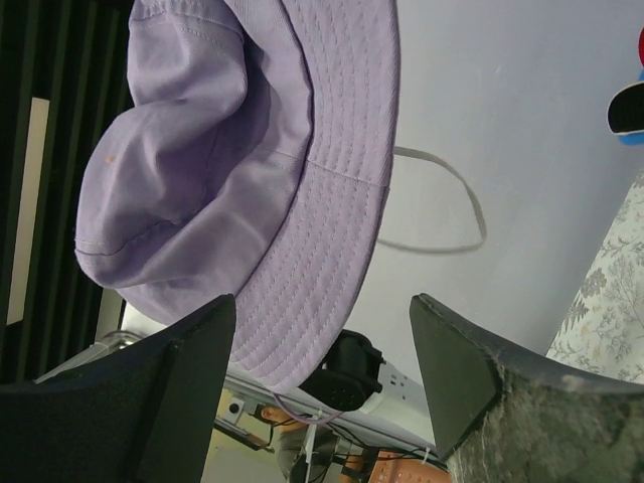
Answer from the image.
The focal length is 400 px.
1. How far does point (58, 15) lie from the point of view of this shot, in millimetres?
2115
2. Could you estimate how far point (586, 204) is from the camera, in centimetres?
75.7
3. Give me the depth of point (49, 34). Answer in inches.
83.5
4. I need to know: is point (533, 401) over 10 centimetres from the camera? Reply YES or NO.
NO
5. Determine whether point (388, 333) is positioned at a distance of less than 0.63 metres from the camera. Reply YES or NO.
NO
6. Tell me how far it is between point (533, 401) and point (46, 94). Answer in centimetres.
278.5
